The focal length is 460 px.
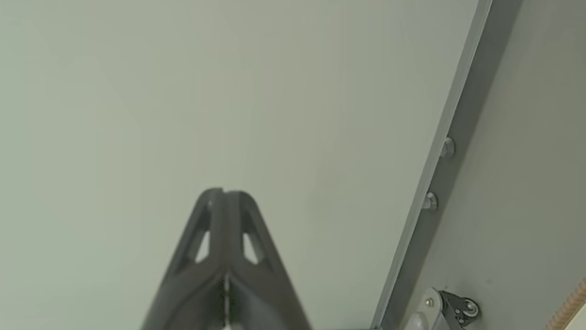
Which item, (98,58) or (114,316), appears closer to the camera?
(98,58)

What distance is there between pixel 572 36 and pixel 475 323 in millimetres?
461

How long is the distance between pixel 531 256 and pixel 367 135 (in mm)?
278

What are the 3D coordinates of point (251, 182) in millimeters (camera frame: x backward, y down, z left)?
(-745, 29, 67)

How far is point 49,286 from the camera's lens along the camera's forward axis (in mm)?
750

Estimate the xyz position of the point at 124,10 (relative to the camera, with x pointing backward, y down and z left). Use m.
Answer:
(-0.569, -0.201, 0.216)

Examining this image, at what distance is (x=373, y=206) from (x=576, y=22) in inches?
15.09

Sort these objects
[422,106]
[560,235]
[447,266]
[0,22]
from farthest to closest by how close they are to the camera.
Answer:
[447,266], [422,106], [560,235], [0,22]

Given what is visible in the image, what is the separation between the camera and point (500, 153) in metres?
0.757

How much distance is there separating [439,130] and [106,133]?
51.7 centimetres

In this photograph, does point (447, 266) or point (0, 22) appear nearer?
point (0, 22)

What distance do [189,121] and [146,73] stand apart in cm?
9.6

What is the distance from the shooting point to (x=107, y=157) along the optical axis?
0.661 metres

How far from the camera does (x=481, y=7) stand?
0.686 m

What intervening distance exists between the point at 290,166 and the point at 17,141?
417mm

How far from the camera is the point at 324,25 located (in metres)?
0.645

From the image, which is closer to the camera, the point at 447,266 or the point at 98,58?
the point at 98,58

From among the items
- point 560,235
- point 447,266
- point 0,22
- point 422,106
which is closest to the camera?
point 0,22

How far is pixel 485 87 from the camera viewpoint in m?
0.791

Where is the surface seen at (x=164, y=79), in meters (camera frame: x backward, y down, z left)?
(-0.627, -0.120, 0.180)

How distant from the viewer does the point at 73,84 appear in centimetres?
59.4

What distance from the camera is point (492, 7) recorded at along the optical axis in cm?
75.8

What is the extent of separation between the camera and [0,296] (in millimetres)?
735
